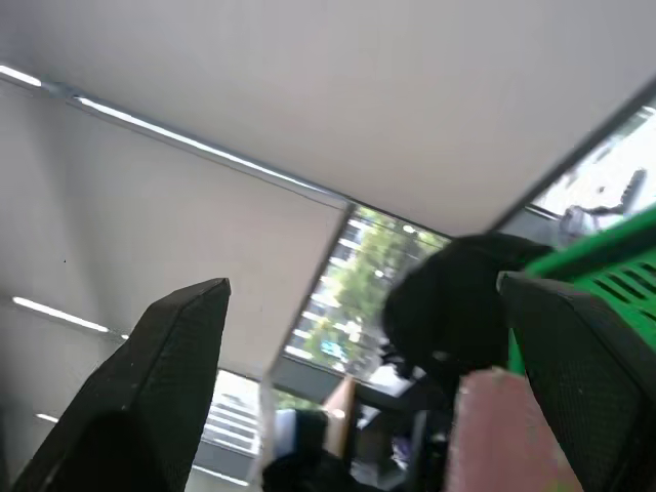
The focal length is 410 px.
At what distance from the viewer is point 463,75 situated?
714 millimetres

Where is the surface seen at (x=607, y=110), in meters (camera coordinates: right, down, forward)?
(0.464, -0.230, 0.673)

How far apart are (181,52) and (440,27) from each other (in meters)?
0.500

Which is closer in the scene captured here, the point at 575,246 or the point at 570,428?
the point at 570,428

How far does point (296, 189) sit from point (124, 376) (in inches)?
36.64

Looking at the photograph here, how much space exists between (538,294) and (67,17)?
105.2 centimetres

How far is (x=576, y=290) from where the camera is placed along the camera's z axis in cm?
8.3

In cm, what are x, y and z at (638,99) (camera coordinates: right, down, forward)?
(48.8, -23.4, 63.8)

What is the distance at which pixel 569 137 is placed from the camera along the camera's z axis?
742mm

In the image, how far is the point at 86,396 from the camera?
0.200ft

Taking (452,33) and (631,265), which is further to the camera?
(452,33)

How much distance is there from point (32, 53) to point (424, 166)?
0.885 meters

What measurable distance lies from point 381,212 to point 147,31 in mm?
648

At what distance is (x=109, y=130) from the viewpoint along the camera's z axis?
3.130ft

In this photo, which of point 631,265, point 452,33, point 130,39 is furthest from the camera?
point 130,39

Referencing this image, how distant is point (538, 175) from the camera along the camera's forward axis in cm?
82.8

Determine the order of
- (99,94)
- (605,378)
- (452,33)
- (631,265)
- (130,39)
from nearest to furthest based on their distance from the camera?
(605,378) < (631,265) < (452,33) < (130,39) < (99,94)

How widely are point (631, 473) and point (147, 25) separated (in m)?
0.954

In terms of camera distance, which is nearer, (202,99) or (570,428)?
(570,428)

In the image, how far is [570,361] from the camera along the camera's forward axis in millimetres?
75

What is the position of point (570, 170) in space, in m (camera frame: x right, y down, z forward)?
(0.475, -0.152, 0.797)

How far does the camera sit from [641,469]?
0.200 ft

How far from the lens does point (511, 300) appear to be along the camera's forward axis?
0.340ft
